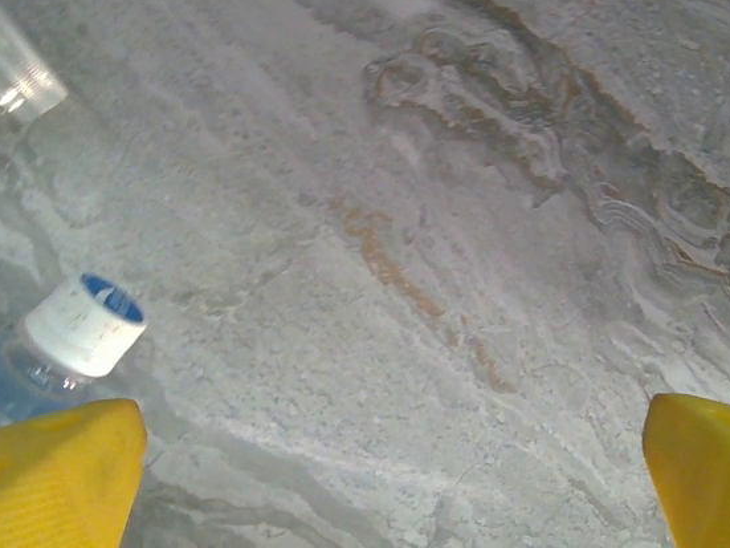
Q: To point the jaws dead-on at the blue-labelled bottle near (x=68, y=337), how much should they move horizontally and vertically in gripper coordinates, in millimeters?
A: 100 mm to the left, then 27 mm down
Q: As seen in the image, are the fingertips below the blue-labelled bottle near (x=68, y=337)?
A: Yes
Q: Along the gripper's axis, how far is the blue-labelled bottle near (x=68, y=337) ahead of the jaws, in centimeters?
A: Roughly 6.0 cm
